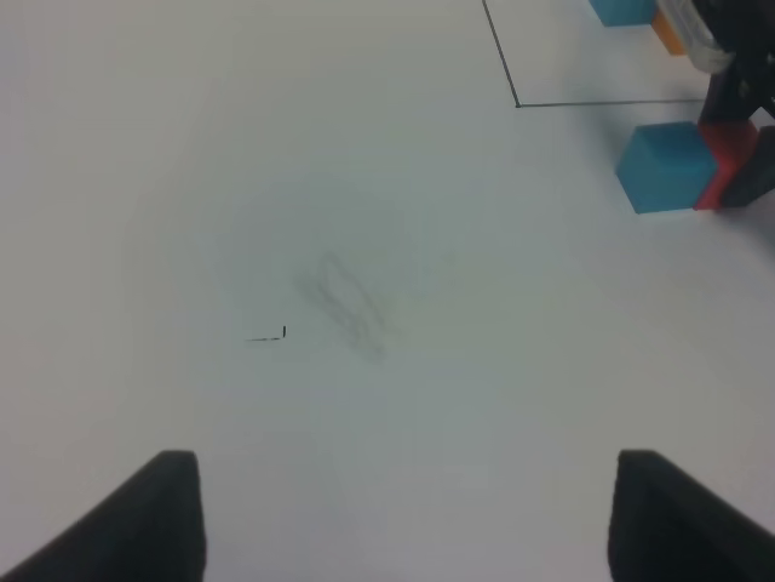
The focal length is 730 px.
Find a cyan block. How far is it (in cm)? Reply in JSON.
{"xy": [666, 169], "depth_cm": 43.1}
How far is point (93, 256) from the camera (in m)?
0.41
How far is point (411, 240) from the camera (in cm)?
43.3
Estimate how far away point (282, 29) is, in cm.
53.9
